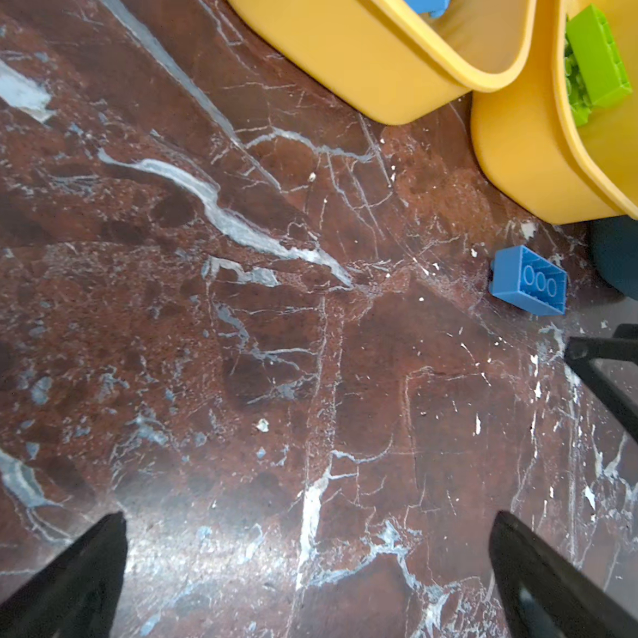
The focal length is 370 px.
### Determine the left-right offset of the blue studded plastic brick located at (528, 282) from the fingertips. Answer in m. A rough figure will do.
0.16 m to the right.

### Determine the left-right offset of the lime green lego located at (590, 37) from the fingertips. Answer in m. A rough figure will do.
0.22 m to the right.

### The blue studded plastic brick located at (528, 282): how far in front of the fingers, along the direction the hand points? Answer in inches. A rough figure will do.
7 in.

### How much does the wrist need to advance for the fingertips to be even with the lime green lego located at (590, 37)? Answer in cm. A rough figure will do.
28 cm.

